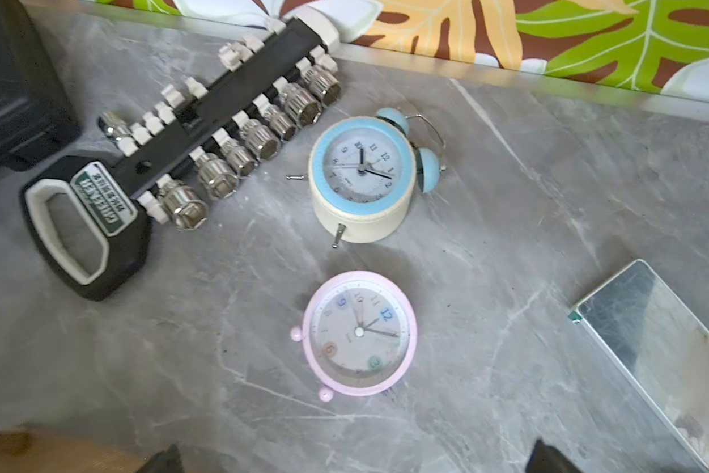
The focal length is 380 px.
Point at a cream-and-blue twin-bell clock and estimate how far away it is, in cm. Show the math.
Pixel: (367, 168)
Edges: (312, 194), (438, 157)
Span in pixels = sqrt((438 - 312)^2 + (194 - 157)^2) = 131 px
True span ≈ 10.3 cm
Distance from the camera = focal length * true span / span in pixels = 380 * 10.3 / 131 = 29.9 cm
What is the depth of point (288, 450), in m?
0.289
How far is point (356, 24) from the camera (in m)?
0.385
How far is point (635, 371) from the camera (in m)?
0.274
